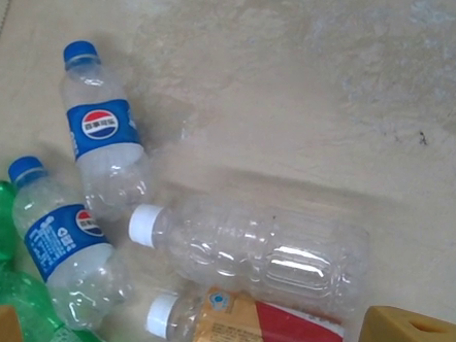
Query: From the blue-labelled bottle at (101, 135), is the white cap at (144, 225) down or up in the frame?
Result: down
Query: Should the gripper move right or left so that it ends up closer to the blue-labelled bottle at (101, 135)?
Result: left
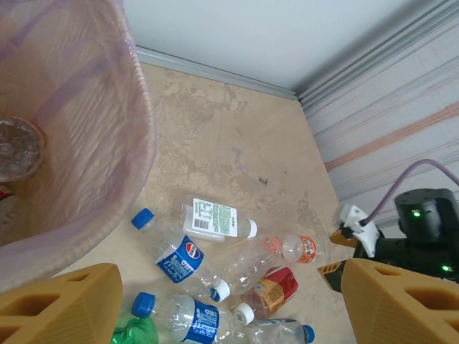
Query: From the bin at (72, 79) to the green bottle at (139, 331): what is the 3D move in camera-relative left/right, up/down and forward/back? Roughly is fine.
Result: right 9 mm, down 257 mm, forward 126 mm
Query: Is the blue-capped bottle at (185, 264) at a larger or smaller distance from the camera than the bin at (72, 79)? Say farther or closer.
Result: farther
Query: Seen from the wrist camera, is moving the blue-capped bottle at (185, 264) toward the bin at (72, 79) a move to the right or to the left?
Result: left
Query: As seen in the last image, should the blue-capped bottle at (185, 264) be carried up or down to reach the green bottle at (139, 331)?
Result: down
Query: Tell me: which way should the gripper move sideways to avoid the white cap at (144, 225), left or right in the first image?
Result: right
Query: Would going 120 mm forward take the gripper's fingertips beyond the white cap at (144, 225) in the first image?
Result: no
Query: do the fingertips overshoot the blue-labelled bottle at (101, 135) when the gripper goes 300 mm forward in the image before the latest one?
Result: yes
